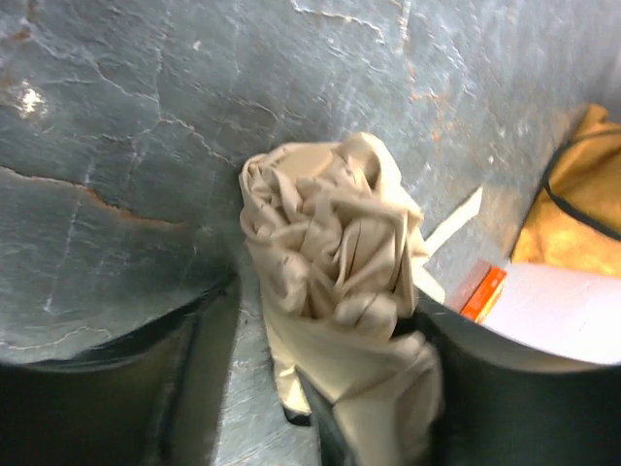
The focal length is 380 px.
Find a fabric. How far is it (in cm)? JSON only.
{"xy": [572, 227], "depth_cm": 59.8}
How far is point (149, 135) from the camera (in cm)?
9.8
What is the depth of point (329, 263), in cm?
10.8
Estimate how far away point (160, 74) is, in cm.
9.3
